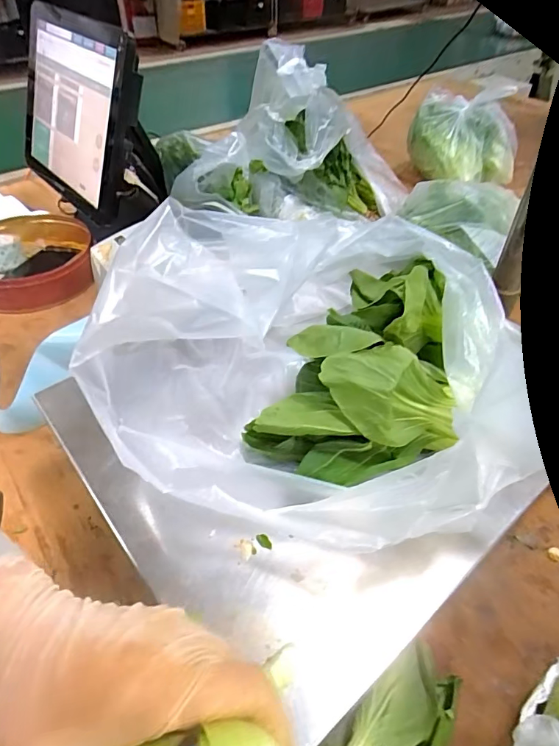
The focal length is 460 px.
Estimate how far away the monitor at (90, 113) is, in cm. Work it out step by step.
Endpoints: (100, 21), (93, 222)
Actual size ≈ 36.1 cm
Size in pixels = √((100 - 93)² + (222 - 21)²) = 201 px
Distance from the camera = focal length × actual size / size in pixels = 460 × 36.1 / 201 = 82.6 cm
